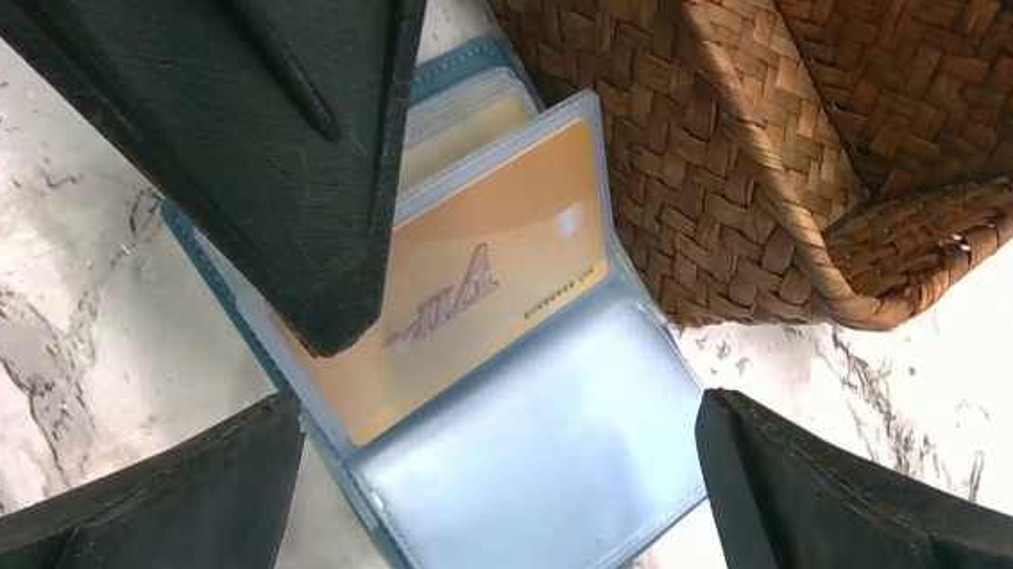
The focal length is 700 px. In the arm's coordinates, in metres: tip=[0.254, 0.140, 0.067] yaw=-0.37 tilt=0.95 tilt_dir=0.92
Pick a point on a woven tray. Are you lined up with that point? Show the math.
Woven tray: pixel (833, 67)
Going straight down, the gripper lands at: (451, 395)
Gap right in the image ≈ 0.134 m
Gap up in the image ≈ 0.106 m
Image right, in the arm's axes = (cos(yaw), sin(yaw)) = (cos(-0.37), sin(-0.37)) = (0.932, -0.362)
Image up, in the arm's axes = (-sin(yaw), cos(yaw)) = (0.362, 0.932)
Move = gap right * image right + gap up * image up = 0.134 * (0.932, -0.362) + 0.106 * (0.362, 0.932) = (0.163, 0.050) m
New position = tip + move = (0.254, 0.140) + (0.163, 0.050) = (0.417, 0.190) m
Distance to move = sqrt(0.163^2 + 0.050^2) = 0.170 m
Lined up (within 0.02 m)? 0.170 >= 0.02, so no
